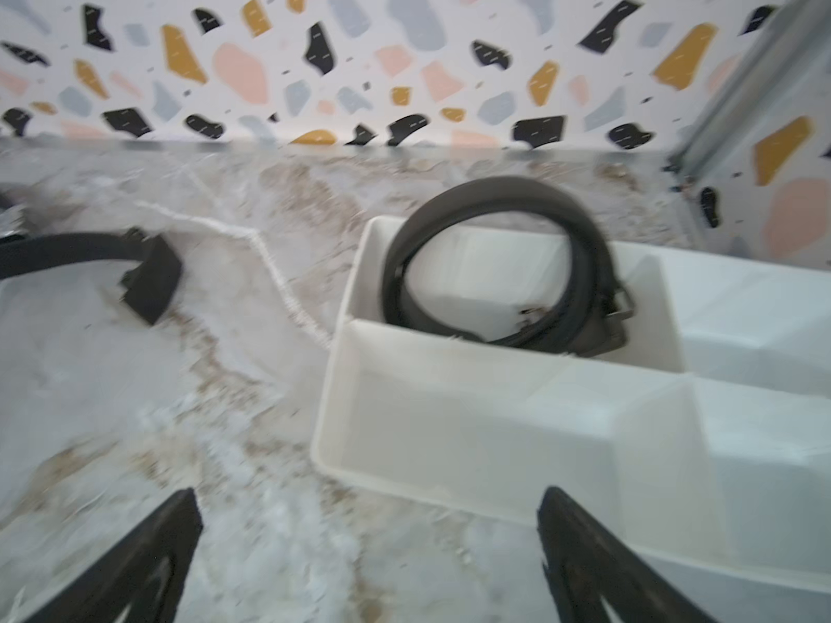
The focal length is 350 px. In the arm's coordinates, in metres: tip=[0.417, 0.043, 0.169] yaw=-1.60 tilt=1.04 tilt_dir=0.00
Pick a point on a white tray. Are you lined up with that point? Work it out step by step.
White tray: pixel (444, 431)
Going straight down, the gripper lands at: (382, 535)
Gap right in the picture ≈ 0.044 m
Gap up in the picture ≈ 0.058 m
Picture right, in the arm's axes = (cos(yaw), sin(yaw)) = (cos(-1.60), sin(-1.60)) = (-0.029, -1.000)
Picture up, in the arm's axes = (-sin(yaw), cos(yaw)) = (1.000, -0.029)
Move = gap right × picture right + gap up × picture up = 0.044 × (-0.029, -1.000) + 0.058 × (1.000, -0.029) = (0.057, -0.046) m
New position = tip + move = (0.417, 0.043) + (0.057, -0.046) = (0.474, -0.003) m
Length of the move = √(0.057² + (-0.046)²) = 0.073 m
Lined up (within 0.02 m)? 0.073 ≥ 0.02, so no
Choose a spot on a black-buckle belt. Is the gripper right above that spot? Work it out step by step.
Black-buckle belt: pixel (13, 261)
Going straight down, the gripper lands at: (382, 535)
Gap right in the picture ≈ -0.336 m
Gap up in the picture ≈ 0.197 m
Picture right, in the arm's axes = (cos(yaw), sin(yaw)) = (cos(-1.60), sin(-1.60)) = (-0.029, -1.000)
Picture up, in the arm's axes = (-sin(yaw), cos(yaw)) = (1.000, -0.029)
Move = gap right × picture right + gap up × picture up = -0.336 × (-0.029, -1.000) + 0.197 × (1.000, -0.029) = (0.207, 0.330) m
New position = tip + move = (0.417, 0.043) + (0.207, 0.330) = (0.624, 0.373) m
Length of the move = √(0.207² + 0.330²) = 0.390 m
Lined up (within 0.02 m)? 0.390 ≥ 0.02, so no
